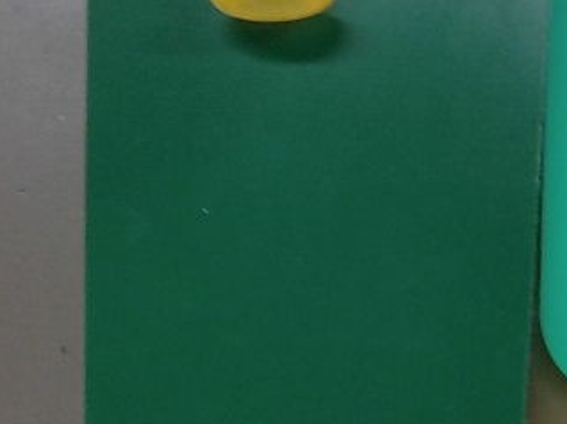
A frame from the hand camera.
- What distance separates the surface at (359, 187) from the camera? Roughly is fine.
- 27 cm
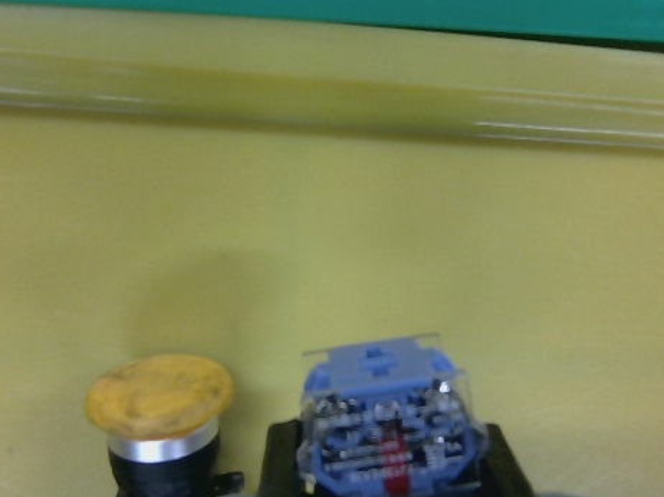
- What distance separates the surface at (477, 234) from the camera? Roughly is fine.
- 21 cm
